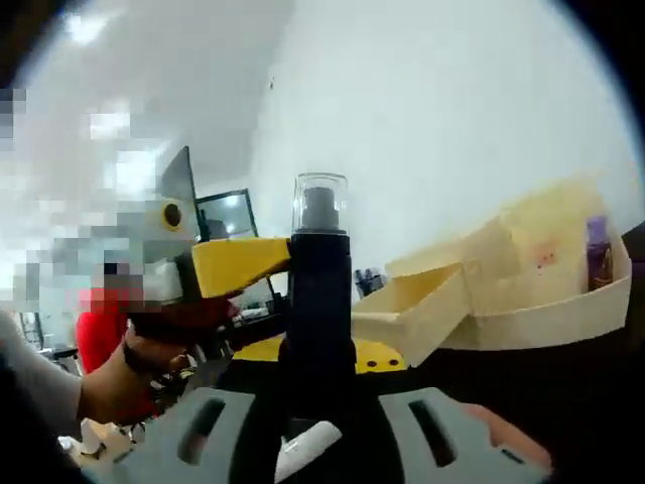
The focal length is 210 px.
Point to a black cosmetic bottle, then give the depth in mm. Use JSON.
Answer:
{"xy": [320, 303], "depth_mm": 84}

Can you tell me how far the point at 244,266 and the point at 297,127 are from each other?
1.164 meters

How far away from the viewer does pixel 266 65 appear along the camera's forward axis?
3.701ft

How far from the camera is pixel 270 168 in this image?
1.606 metres

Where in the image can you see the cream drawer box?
[524,272]

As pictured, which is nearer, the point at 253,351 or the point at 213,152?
the point at 253,351

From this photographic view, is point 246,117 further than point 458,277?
Yes

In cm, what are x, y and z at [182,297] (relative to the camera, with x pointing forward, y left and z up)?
(10.9, 8.7, -3.5)

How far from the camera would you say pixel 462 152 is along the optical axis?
15.13 inches

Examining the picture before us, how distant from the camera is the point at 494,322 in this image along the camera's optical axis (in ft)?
0.550

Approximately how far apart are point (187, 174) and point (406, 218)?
2.303ft

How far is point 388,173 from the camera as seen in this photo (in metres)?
0.616

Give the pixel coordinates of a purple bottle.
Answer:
(600,252)

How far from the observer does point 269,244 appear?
10.1cm

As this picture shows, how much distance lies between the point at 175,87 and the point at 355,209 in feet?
5.108

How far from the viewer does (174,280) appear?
108 millimetres

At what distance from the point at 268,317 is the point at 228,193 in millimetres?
1912

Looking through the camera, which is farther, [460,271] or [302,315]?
[460,271]

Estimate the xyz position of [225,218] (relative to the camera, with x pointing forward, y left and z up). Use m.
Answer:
(2.481, 1.214, 0.293)

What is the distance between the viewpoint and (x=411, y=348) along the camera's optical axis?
153mm
